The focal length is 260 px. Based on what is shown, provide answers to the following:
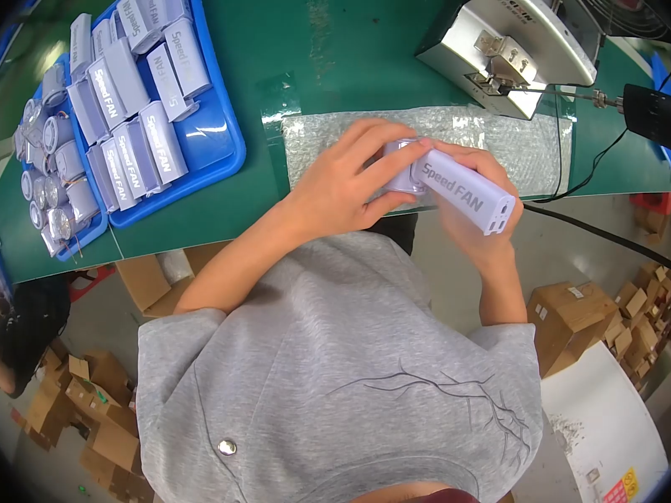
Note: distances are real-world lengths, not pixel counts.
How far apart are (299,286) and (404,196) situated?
0.509ft

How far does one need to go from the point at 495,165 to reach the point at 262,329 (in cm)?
28.0

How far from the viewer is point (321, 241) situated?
37.6cm

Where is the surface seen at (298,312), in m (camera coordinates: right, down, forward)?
(-0.041, 0.067, 0.281)

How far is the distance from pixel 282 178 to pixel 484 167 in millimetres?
215

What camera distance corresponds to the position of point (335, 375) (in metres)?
0.190

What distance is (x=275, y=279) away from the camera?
0.360 meters

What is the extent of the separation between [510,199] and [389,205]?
121 millimetres

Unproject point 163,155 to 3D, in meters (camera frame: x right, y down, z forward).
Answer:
(-0.200, -0.110, 0.236)

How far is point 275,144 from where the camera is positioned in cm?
26.8

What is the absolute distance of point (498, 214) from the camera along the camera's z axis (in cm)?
15.5

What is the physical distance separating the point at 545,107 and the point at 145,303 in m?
1.214

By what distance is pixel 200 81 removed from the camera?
202 millimetres

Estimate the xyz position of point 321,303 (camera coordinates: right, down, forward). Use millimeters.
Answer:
(-14, 53, 260)

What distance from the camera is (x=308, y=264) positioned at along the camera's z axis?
0.364 metres

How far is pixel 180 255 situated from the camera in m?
0.957

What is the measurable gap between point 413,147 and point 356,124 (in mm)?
56

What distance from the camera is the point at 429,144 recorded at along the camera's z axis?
20.7cm
